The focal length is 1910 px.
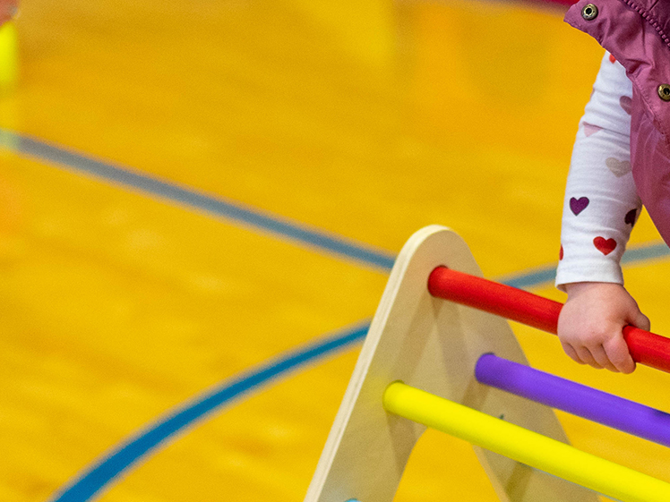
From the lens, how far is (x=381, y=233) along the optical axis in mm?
2889

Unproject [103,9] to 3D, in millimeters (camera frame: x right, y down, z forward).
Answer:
(-510, -533, 4183)

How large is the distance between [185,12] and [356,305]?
167 centimetres

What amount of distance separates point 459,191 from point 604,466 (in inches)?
67.1

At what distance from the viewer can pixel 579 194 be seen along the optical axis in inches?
55.0

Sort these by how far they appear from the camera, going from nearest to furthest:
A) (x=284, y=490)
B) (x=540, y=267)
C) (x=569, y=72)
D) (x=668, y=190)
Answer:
1. (x=668, y=190)
2. (x=284, y=490)
3. (x=540, y=267)
4. (x=569, y=72)

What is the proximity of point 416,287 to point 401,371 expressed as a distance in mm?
66

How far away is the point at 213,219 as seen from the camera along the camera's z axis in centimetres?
299

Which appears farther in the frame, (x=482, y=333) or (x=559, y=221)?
(x=559, y=221)

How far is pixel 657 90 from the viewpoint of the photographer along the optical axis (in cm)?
129

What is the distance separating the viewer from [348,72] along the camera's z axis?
3.69 m

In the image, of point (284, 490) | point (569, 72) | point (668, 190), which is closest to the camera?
point (668, 190)

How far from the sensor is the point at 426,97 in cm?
352

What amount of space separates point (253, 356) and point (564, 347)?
1.16 metres

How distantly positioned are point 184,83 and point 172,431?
4.82 ft

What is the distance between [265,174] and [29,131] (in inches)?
20.7

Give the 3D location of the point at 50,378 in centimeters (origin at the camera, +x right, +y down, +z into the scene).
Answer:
(-37, 16, 248)

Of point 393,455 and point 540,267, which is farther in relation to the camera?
point 540,267

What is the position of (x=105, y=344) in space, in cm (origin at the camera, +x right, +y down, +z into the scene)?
(-31, 13, 257)

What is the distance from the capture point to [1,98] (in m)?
3.64

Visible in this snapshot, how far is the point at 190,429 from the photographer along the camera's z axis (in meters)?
2.32

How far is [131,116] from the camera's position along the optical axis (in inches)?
138

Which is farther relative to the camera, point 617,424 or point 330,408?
point 330,408
